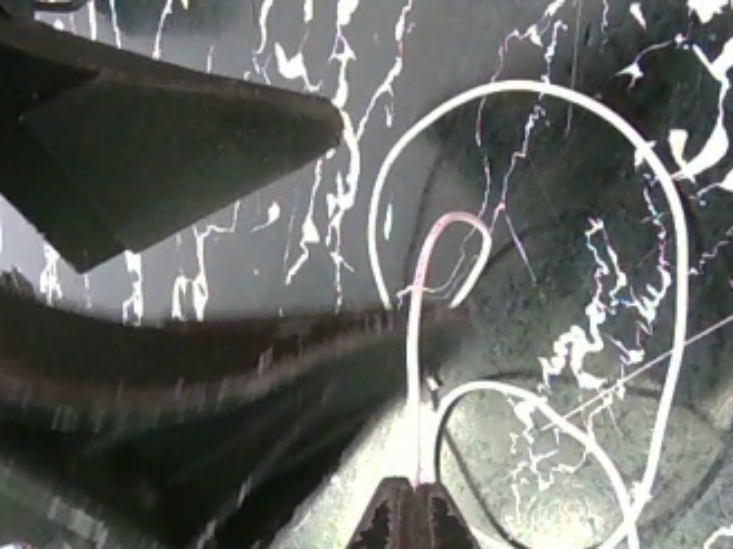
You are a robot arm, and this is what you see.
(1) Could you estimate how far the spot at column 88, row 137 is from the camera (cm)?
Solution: 19.4 cm.
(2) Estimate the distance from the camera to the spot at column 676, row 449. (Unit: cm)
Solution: 18.2 cm.
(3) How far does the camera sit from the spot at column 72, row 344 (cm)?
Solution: 12.6 cm.
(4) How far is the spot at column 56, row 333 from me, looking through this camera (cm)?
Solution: 12.5 cm.
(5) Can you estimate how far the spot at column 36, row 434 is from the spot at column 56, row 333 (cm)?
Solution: 1.5 cm.
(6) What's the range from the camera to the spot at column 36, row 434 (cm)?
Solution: 12.6 cm.
